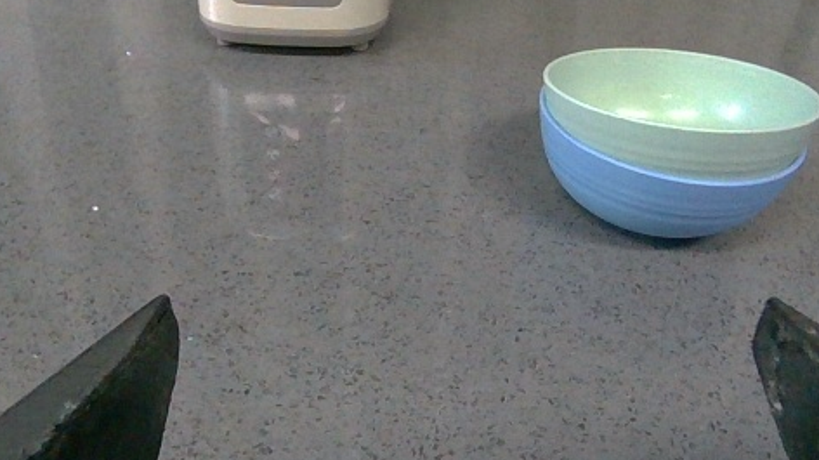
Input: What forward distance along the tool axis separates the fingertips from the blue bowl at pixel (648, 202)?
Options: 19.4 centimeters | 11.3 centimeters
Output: 19.4 centimeters
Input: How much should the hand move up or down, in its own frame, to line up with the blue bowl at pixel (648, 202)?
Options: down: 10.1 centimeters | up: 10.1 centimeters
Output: down: 10.1 centimeters
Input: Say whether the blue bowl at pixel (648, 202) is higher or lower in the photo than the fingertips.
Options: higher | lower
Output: higher
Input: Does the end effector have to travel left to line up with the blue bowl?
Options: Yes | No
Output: No
